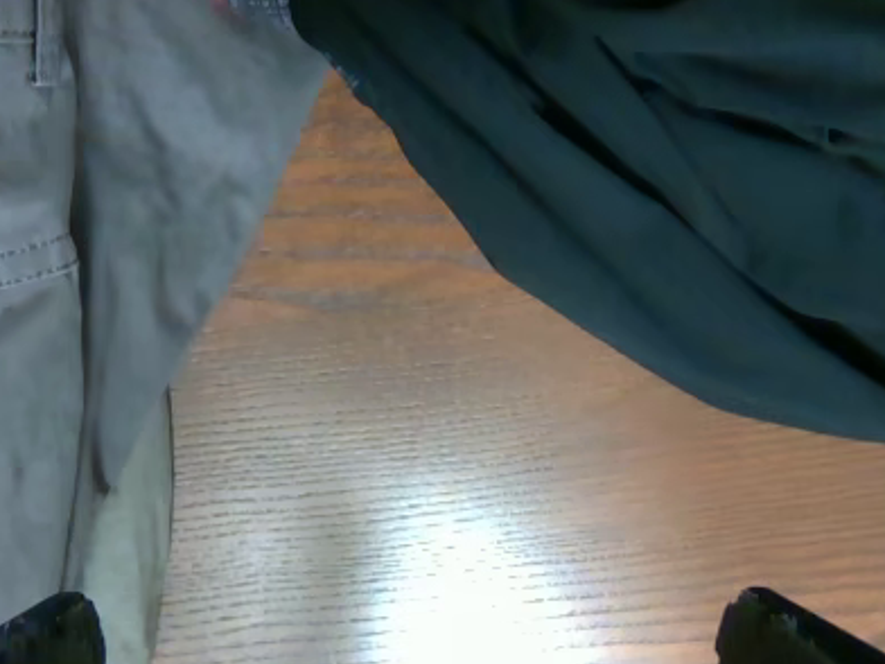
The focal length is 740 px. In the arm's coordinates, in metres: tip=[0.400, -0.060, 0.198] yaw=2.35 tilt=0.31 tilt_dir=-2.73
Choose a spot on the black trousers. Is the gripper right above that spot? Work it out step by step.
Black trousers: at (748, 211)
Going straight down, the gripper lands at: (353, 366)
Gap right in the image ~ 0.157 m
Gap up in the image ~ 0.064 m
Image right, in the arm's axes = (cos(yaw), sin(yaw)) = (cos(2.35), sin(2.35)) = (-0.703, 0.711)
Image up, in the arm's axes = (-sin(yaw), cos(yaw)) = (-0.711, -0.703)
Move = gap right * image right + gap up * image up = 0.157 * (-0.703, 0.711) + 0.064 * (-0.711, -0.703) = (-0.156, 0.067) m
Goal = tip + move = (0.400, -0.060) + (-0.156, 0.067) = (0.244, 0.007) m
Length of the move = sqrt((-0.156)**2 + 0.067**2) = 0.170 m
Lined up (within 0.02 m)? 0.170 >= 0.02, so no
